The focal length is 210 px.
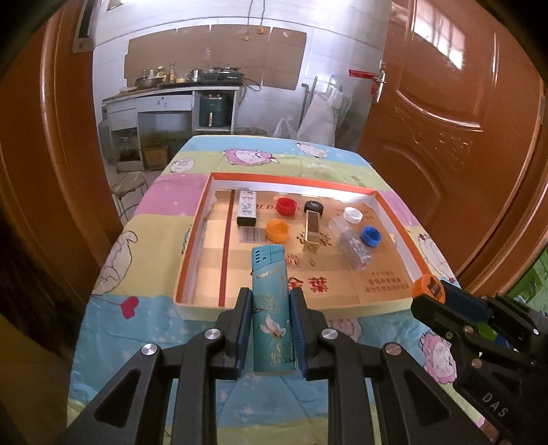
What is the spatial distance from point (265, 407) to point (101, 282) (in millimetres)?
214

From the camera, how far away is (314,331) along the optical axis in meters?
0.082

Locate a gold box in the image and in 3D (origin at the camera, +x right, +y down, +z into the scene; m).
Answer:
(312, 231), at (0.050, -0.010, 0.255)

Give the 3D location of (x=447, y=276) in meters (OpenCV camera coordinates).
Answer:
(0.303, 0.064, 0.266)

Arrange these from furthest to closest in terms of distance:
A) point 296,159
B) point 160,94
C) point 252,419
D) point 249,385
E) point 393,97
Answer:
point 160,94 > point 393,97 > point 296,159 > point 249,385 > point 252,419

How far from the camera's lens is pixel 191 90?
117.9 cm

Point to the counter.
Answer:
(143,340)

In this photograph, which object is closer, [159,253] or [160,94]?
[159,253]

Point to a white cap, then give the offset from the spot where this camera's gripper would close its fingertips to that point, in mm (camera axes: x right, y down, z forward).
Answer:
(353, 215), offset (128, -73, 180)

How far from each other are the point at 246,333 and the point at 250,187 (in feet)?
0.917

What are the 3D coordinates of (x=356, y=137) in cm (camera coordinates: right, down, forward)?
(64.8, -78.9, 139.3)

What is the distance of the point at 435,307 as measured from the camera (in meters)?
0.101

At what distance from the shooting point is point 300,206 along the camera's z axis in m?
0.326

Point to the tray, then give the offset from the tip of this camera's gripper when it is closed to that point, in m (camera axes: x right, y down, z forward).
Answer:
(382,265), offset (0.151, 0.001, 0.129)

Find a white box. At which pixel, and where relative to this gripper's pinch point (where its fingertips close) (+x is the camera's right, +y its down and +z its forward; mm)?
(247, 207), offset (-32, -78, 151)

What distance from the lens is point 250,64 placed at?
1.441 metres

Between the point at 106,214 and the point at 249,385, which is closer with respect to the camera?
the point at 249,385

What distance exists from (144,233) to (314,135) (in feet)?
4.617

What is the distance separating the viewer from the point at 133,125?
1.294m

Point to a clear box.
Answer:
(351,245)

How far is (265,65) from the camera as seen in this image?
1461mm

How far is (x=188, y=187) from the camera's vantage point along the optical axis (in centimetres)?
33.3

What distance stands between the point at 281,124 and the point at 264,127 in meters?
0.760
